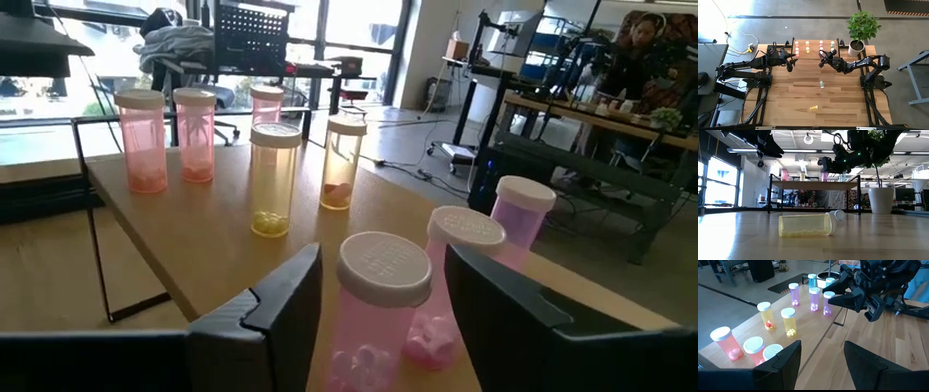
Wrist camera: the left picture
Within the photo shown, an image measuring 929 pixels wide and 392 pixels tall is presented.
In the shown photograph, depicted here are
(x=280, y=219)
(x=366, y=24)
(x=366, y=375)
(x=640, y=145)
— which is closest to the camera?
(x=366, y=375)

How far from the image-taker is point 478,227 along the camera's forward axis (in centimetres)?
12.2

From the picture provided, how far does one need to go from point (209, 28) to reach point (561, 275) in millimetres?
2375

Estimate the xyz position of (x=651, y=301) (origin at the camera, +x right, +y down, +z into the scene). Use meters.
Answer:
(1.697, 0.599, 2.016)

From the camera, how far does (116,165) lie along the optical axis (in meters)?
0.254

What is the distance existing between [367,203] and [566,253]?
8.351 feet

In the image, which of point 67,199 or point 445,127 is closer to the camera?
point 67,199

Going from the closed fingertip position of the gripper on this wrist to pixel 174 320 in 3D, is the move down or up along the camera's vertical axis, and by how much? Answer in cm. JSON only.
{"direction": "down", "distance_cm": 9.5}

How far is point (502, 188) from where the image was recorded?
0.166 metres

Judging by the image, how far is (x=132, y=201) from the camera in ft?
0.712

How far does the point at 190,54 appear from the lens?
2.084 meters

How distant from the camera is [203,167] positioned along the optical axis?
0.827ft

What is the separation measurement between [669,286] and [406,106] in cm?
400.3

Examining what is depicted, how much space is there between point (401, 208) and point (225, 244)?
0.133 m

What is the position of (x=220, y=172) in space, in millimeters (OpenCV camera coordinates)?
(-106, -19, 276)

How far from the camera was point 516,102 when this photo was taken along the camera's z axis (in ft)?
8.661

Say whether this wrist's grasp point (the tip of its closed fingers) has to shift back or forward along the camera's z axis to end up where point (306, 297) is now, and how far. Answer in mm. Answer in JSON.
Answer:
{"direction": "back", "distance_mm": 28}

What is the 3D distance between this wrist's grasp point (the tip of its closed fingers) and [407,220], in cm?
14.9

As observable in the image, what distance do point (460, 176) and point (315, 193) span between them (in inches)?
124.11

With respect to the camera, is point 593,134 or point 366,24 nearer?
point 593,134

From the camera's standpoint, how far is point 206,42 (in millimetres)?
2067

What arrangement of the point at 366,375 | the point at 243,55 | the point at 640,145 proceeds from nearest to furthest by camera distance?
the point at 366,375 < the point at 243,55 < the point at 640,145

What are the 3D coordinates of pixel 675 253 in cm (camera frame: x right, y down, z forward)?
(242.2, 42.6, 266.3)

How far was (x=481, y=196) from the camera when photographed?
2.656 m

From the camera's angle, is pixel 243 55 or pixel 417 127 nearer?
pixel 243 55

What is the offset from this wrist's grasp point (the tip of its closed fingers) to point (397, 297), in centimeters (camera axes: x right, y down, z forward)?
(0.0, 0.7, -1.9)

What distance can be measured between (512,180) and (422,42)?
549.3 centimetres
